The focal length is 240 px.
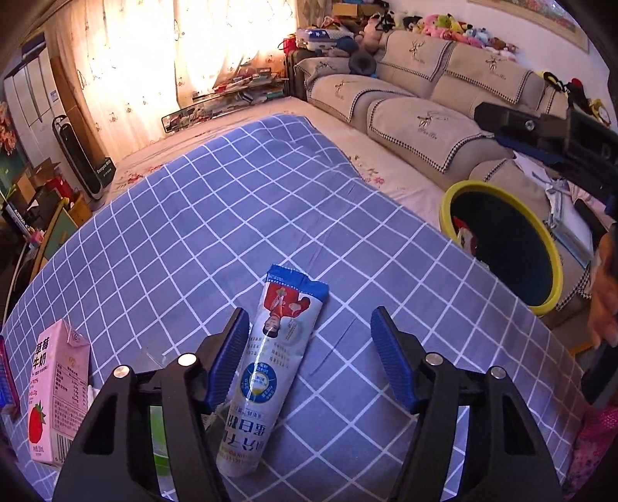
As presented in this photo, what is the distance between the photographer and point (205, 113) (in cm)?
178.4

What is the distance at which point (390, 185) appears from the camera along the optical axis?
1.027 metres

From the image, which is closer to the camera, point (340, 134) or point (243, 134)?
point (243, 134)

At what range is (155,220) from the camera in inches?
7.64

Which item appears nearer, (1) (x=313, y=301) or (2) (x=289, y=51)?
(1) (x=313, y=301)

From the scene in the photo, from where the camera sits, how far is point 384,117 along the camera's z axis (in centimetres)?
109.2

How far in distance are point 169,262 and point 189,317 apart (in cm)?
5.8

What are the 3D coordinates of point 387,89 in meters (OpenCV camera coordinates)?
(0.534, -1.096, 1.240)

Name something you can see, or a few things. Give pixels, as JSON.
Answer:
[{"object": "pink sleeve", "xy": [591, 444]}]

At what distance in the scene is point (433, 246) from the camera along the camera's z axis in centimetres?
17.4

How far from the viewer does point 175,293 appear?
0.157 meters

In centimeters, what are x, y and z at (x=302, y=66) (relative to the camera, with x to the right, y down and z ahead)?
(-4.4, -160.8, 157.4)

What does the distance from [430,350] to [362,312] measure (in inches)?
2.04

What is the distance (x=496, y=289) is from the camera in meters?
0.147

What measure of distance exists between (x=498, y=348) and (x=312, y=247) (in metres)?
0.162

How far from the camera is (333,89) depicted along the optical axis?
137.3 cm

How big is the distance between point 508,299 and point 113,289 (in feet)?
1.111

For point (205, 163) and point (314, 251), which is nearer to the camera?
point (314, 251)
